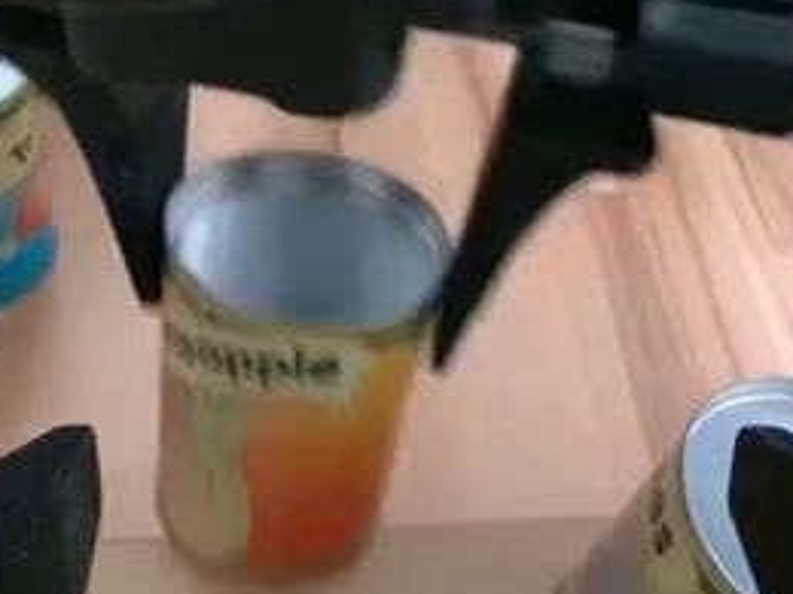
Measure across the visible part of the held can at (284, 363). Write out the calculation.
Physical size ≈ 6.1 cm
Edge pixels: (162, 333), (411, 395)
Apparent size = √((411 − 162)² + (395 − 333)²) = 257 px
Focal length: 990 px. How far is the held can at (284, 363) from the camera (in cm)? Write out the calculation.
Depth = focal length × physical size ÷ apparent size = 990 × 6.1 ÷ 257 = 23.5 cm
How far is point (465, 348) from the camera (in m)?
0.410
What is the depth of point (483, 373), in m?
0.404
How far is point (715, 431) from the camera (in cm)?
22.2
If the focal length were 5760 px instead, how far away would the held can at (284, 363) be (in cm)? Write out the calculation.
Depth = focal length × physical size ÷ apparent size = 5760 × 6.1 ÷ 257 = 136.7 cm
